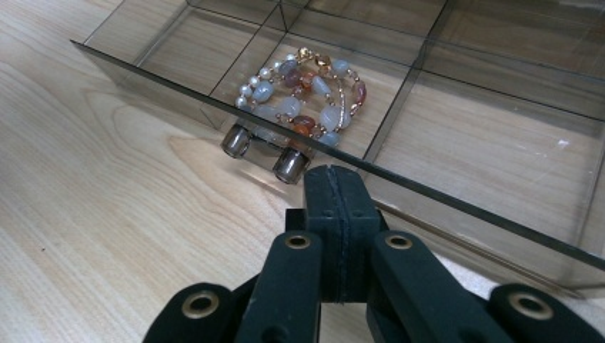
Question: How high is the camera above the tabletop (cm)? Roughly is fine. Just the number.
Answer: 12

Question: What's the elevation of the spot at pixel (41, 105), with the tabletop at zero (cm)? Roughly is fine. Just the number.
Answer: 0

